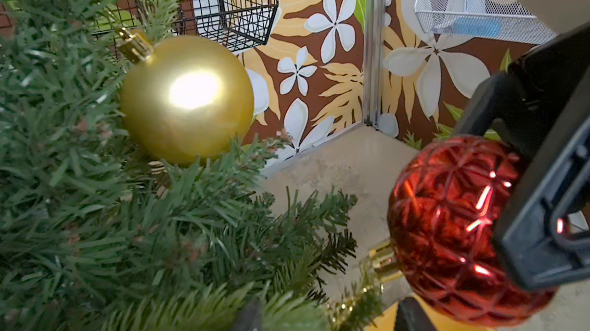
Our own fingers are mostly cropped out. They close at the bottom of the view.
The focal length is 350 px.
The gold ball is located 94 millimeters from the end effector's fingertips.
